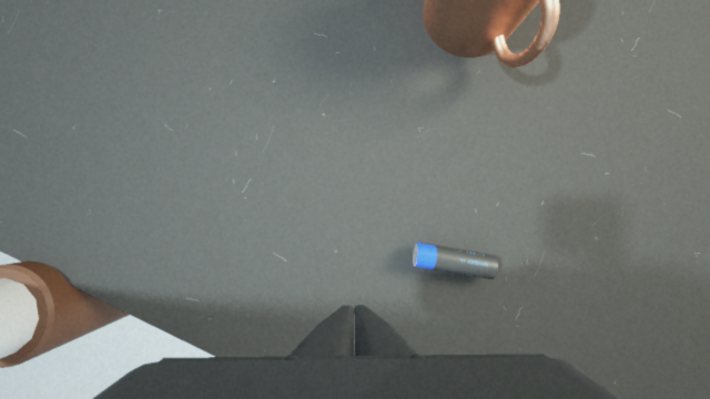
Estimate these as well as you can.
what is distance between the battery at (455,261) and the spot at (173,114)
I need it in cm. Just the number.
29.7
What depth does the camera see the battery at (455,261) at in cm? Just the number.
24.1
Can you tell how far the spot at (198,215) is from the camera in cm? Just the number.
26.6
Along the viewing direction, how far away is the spot at (548,167) in cm? Just the number.
26.4
I need to know if the spot at (666,77) is closer than 56 centimeters to the camera.
yep
Distance between the spot at (548,167) and the spot at (678,207) please
I need it in cm. Just the number.
12.5
What's the range from the camera to the spot at (678,207) in cm? Just the number.
26.1
